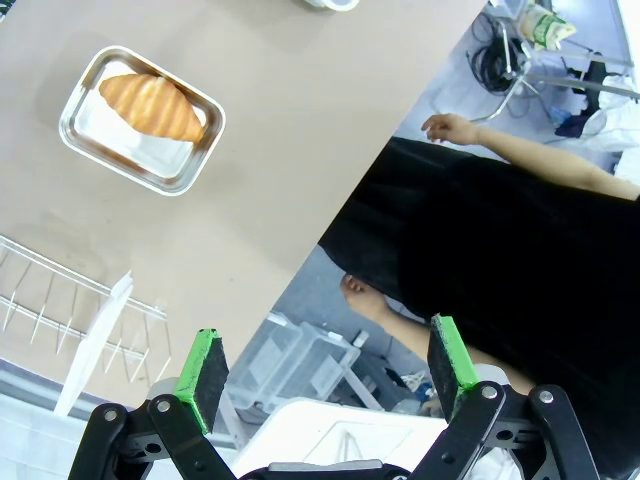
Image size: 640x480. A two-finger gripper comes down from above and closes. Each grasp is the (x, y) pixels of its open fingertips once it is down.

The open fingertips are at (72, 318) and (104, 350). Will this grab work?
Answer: Yes

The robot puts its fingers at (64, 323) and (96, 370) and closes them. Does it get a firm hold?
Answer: Yes

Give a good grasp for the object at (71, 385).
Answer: [[59, 332], [98, 372]]

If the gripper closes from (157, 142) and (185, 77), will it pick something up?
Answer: Yes

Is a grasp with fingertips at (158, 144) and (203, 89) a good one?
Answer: Yes

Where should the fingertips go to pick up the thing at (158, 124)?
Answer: [[131, 133], [169, 69]]

